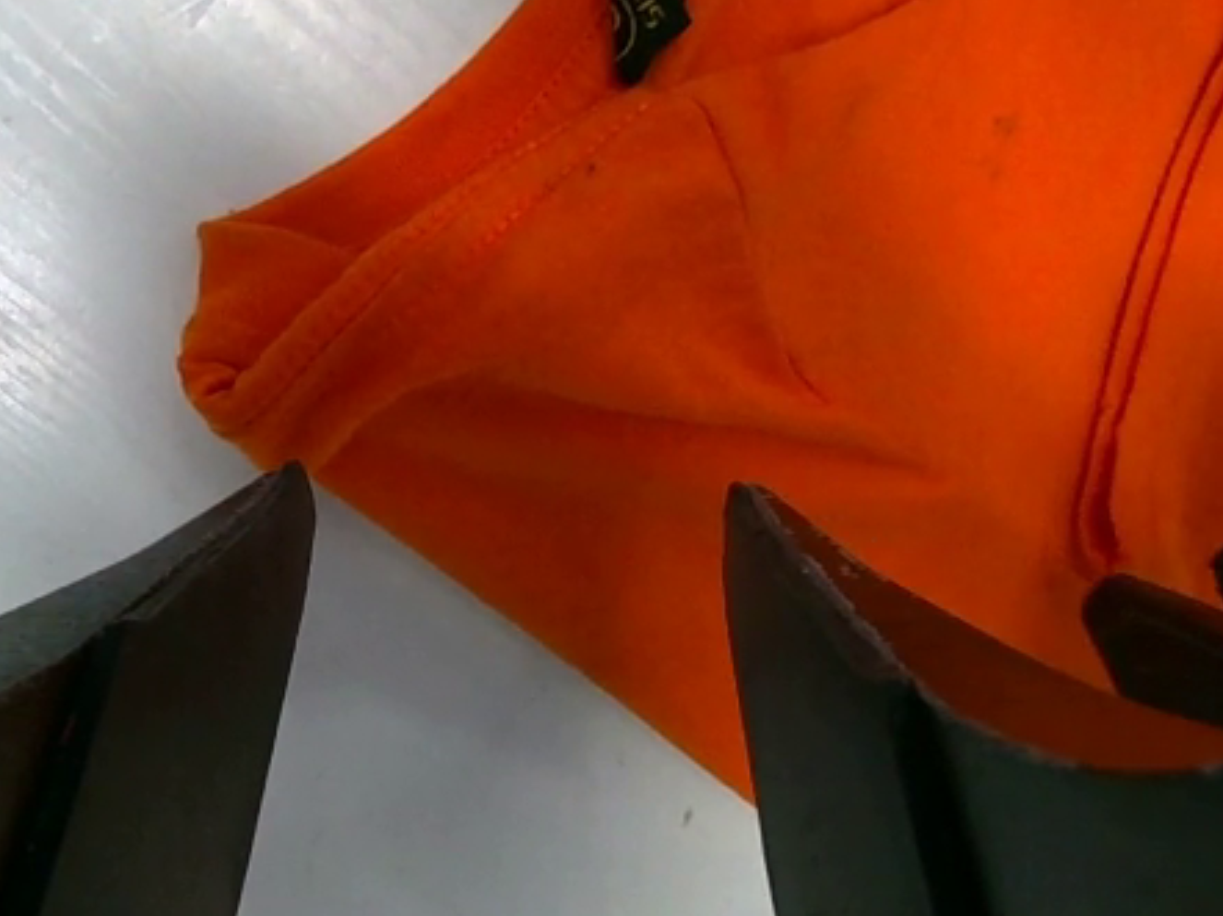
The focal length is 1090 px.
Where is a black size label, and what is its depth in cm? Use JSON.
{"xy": [651, 17], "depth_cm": 17.9}
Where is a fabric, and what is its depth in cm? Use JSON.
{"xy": [1008, 233], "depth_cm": 21.5}
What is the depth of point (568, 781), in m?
0.22
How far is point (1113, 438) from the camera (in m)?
0.23
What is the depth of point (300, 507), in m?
0.14
